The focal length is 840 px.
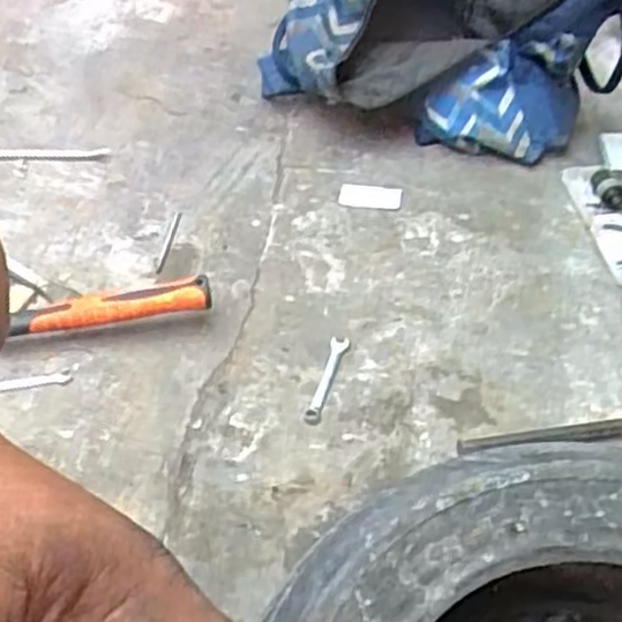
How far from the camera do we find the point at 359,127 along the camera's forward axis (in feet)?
4.256

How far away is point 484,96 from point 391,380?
1.777ft

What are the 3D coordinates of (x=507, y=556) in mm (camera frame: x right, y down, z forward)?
(143, 179, 615)

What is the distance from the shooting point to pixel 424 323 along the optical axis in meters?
1.007

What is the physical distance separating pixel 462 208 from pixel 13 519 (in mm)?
1026

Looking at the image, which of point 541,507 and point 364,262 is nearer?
point 541,507

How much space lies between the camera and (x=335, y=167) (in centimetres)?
124.0

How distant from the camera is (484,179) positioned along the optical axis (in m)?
1.239

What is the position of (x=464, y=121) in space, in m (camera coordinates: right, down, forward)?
(0.230, -0.284, 1.248)

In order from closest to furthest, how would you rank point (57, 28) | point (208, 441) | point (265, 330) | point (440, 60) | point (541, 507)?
point (541, 507) → point (208, 441) → point (265, 330) → point (440, 60) → point (57, 28)

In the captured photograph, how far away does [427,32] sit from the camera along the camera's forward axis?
1295 millimetres

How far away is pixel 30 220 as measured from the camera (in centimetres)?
108.5

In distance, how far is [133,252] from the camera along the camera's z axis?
105.7 centimetres

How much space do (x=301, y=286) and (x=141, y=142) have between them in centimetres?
36.9

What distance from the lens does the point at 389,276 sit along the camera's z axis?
1070mm

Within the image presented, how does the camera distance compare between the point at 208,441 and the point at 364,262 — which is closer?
the point at 208,441

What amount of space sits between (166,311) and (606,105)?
86.5 cm

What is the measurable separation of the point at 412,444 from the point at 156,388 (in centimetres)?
28.0

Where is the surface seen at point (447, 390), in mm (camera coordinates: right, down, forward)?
(152, 89, 934)

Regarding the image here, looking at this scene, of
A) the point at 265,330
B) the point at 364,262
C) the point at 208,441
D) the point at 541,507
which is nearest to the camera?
the point at 541,507

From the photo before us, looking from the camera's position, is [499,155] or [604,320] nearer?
[604,320]

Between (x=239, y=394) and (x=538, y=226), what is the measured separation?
51.4 cm

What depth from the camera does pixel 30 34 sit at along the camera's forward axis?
1.463 meters
